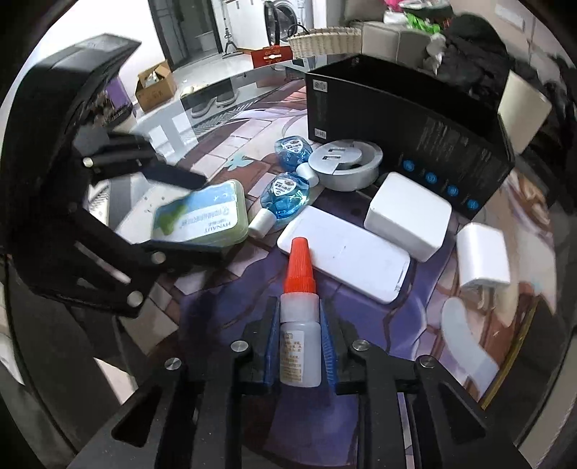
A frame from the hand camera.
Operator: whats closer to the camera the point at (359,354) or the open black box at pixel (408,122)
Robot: point at (359,354)
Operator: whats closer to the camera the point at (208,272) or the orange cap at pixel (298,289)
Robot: orange cap at pixel (298,289)
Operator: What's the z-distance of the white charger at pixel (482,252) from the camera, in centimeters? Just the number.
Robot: 11
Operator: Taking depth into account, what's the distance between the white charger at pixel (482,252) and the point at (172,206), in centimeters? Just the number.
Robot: 23
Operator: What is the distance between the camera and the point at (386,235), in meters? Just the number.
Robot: 0.14
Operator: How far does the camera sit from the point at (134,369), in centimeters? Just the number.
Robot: 11
